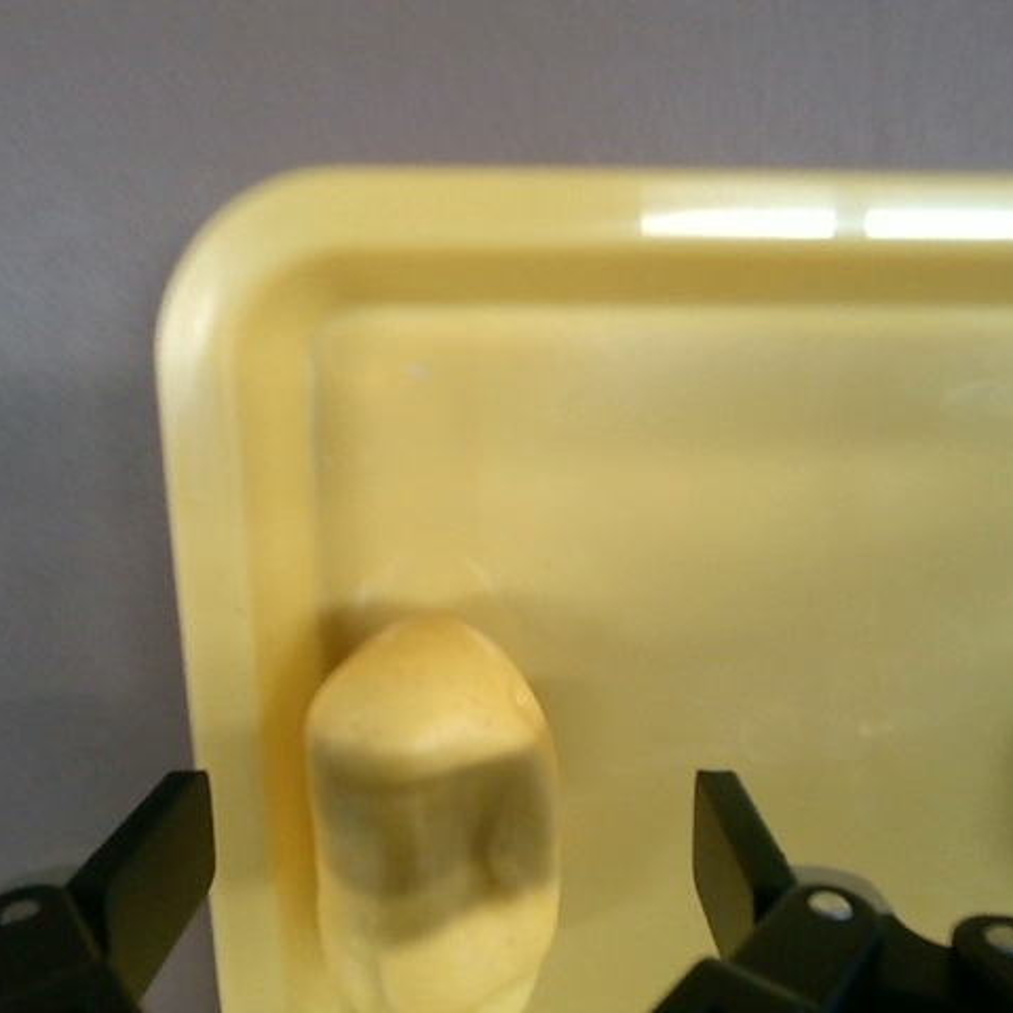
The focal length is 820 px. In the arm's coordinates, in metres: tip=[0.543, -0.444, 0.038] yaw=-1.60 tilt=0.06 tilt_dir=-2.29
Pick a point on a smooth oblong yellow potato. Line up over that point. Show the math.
Smooth oblong yellow potato: at (433, 811)
Going straight down, the gripper lands at: (455, 811)
Gap right in the image ~ -0.005 m
Gap up in the image ~ 0.001 m
Image right, in the arm's axes = (cos(yaw), sin(yaw)) = (cos(-1.60), sin(-1.60)) = (-0.029, -1.000)
Image up, in the arm's axes = (-sin(yaw), cos(yaw)) = (1.000, -0.029)
Move = gap right * image right + gap up * image up = -0.005 * (-0.029, -1.000) + 0.001 * (1.000, -0.029) = (0.001, 0.005) m
Target = tip + move = (0.543, -0.444) + (0.001, 0.005) = (0.544, -0.439) m
Length of the move = sqrt(0.001**2 + 0.005**2) = 0.005 m
Lined up to begin with (within 0.02 m)? 0.005 < 0.02, so yes
